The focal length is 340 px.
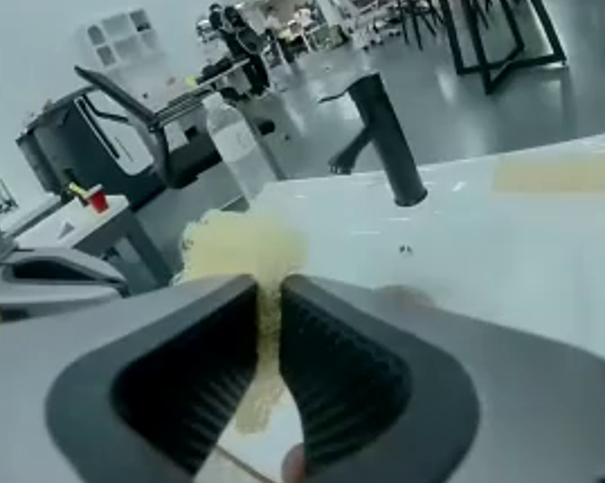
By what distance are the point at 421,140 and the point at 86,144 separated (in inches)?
91.59

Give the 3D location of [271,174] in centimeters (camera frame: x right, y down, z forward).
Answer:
(-5.4, -11.4, 57.9)

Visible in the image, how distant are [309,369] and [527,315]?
0.254 meters

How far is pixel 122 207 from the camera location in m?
1.102

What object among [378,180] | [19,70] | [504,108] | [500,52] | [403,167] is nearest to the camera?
[403,167]

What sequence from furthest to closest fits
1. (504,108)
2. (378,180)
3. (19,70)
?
(19,70)
(504,108)
(378,180)

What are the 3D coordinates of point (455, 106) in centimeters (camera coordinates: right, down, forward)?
(84.8, -67.2, 166.1)

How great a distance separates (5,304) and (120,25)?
14.643 feet

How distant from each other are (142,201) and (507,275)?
2.757 meters

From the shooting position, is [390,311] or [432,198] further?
[432,198]

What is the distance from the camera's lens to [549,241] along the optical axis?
30.7cm

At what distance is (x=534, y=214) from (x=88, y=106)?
2.781m

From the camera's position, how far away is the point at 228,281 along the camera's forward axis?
0.365 ft

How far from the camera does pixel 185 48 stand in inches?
158.37

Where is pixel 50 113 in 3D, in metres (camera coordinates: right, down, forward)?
(-1.881, -0.809, 1.999)

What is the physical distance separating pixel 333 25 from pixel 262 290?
5.437 metres

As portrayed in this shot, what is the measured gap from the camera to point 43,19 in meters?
2.374

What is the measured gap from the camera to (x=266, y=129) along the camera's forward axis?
1.299m

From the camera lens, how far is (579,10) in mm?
1725

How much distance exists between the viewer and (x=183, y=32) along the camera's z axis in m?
3.967

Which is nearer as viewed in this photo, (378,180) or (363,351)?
(363,351)

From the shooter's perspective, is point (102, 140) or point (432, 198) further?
point (102, 140)

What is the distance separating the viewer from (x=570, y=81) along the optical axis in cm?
127.5
